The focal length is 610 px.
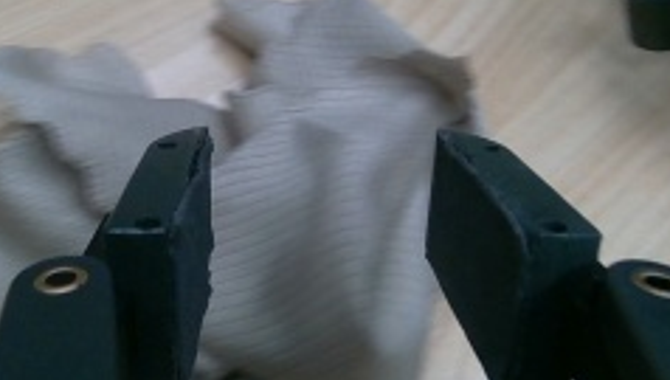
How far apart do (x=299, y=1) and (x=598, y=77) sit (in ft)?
0.39

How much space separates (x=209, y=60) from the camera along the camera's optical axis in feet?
0.64

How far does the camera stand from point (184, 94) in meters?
0.19

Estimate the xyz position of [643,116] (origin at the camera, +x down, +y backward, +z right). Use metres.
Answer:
(-0.027, -0.237, 0.112)

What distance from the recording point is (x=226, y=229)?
0.11 metres

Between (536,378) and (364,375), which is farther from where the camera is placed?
(364,375)

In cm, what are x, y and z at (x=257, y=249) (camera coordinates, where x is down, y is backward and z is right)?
(1.0, -10.8, -1.4)

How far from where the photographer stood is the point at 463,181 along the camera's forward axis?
3.50 inches

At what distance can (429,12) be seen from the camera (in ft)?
0.77

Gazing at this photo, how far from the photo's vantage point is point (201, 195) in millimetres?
86

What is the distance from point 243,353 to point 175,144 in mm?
39

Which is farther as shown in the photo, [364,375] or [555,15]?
[555,15]

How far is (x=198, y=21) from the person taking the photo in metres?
0.20

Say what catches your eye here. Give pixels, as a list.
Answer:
- cloth (327, 187)

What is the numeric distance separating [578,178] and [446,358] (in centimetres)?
8.3

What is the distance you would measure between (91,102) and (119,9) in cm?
7.4

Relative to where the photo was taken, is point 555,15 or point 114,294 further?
point 555,15

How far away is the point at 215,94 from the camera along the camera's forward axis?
0.19m
